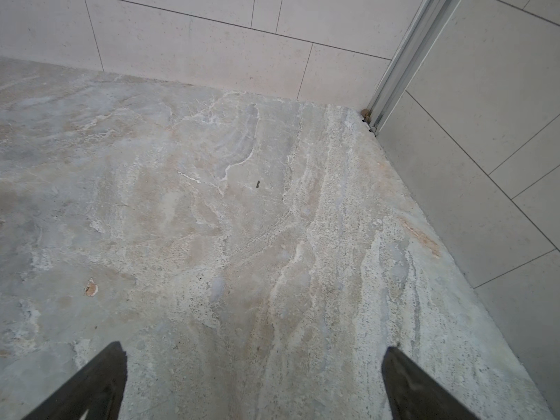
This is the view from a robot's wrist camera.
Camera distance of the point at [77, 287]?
159 millimeters
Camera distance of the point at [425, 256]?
258 millimeters
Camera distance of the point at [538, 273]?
250 millimeters
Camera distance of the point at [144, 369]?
141 millimeters
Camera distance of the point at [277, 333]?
173 millimeters
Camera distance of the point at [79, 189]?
209 millimeters
